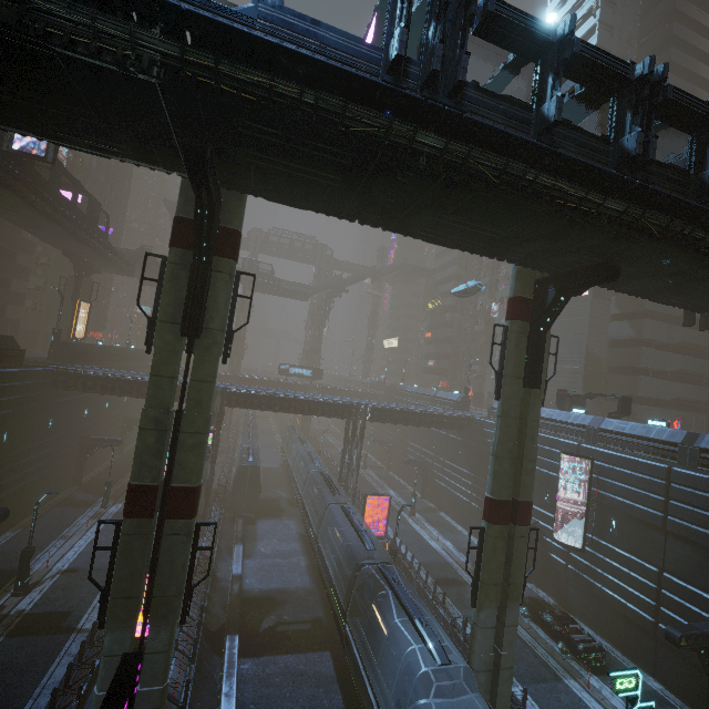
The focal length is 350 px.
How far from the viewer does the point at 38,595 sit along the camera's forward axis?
19.9m

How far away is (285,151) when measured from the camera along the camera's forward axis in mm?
9156

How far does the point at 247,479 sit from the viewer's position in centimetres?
3406

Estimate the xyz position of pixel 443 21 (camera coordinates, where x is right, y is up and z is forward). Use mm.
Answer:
(2016, 7527, 8016)

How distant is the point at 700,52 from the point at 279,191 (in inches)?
2299

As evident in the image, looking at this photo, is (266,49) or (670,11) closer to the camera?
(266,49)

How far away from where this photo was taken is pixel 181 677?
51.5 feet

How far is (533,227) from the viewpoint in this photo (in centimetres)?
1139

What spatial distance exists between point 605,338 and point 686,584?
27678mm

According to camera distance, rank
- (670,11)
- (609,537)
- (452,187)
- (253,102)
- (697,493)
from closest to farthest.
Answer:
(253,102) < (452,187) < (697,493) < (609,537) < (670,11)

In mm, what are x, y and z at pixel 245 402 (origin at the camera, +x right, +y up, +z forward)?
(-9975, -4405, 32406)

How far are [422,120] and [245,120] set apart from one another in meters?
4.16

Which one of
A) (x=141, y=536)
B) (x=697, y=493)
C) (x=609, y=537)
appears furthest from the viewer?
(x=609, y=537)

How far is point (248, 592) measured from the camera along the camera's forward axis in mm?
24422

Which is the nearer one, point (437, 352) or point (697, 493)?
point (697, 493)

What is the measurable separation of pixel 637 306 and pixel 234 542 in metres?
46.4

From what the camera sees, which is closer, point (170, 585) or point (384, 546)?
point (170, 585)

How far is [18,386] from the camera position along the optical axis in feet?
80.1

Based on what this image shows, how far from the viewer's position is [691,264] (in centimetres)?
1244

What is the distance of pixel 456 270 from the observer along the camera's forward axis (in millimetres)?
66375

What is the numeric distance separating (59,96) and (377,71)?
742cm

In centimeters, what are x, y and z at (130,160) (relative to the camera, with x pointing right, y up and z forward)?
(-681, 590, 1077)

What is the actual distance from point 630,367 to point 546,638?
28859 millimetres
